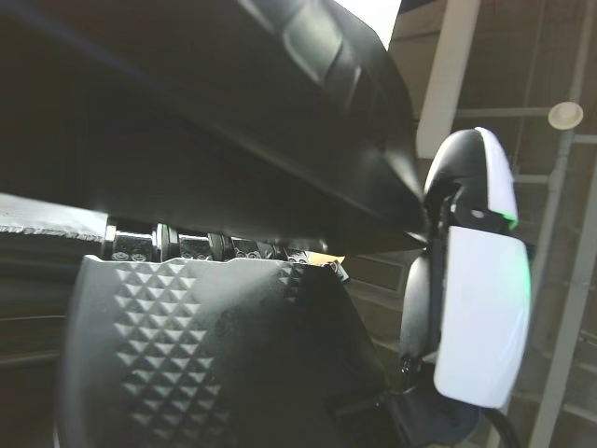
distance from camera to the spot at (14, 359) ... 41.4cm.
distance from camera to the spot at (455, 48) ... 191.0cm.
distance from camera to the spot at (42, 425) ... 41.6cm.
distance from camera to the spot at (48, 273) ... 34.0cm.
distance from camera to the spot at (16, 408) ... 40.4cm.
distance from camera to the spot at (388, 323) ... 181.0cm.
